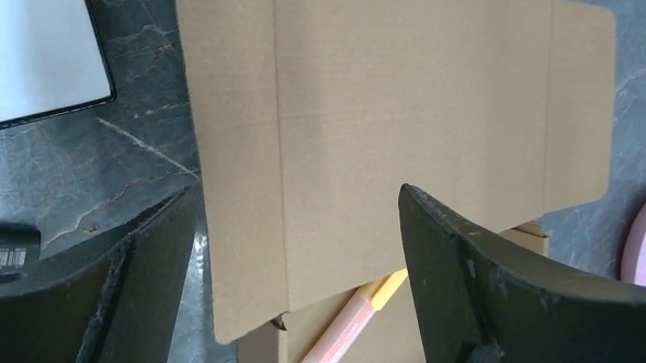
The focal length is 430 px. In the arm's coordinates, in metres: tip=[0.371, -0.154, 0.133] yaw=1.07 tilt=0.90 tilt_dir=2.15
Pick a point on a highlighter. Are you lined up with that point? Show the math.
Highlighter: pixel (374, 294)
Going straight down, the gripper lands at: (240, 167)
Offset right in the picture: about 0.132 m
Offset up in the picture: about -0.120 m
Picture right, in the arm's axes = (cos(yaw), sin(yaw)) = (cos(1.07), sin(1.07)) = (0.480, 0.877)
Picture up, in the arm's axes = (-sin(yaw), cos(yaw)) = (-0.877, 0.480)
Move = offset right * picture right + offset up * picture up = 0.132 * (0.480, 0.877) + (-0.120) * (-0.877, 0.480) = (0.169, 0.058) m
New position = tip + move = (0.371, -0.154) + (0.169, 0.058) = (0.540, -0.096) m
Length of the move = sqrt(0.169^2 + 0.058^2) = 0.179 m
Lined up (within 0.02 m)? 0.179 >= 0.02, so no
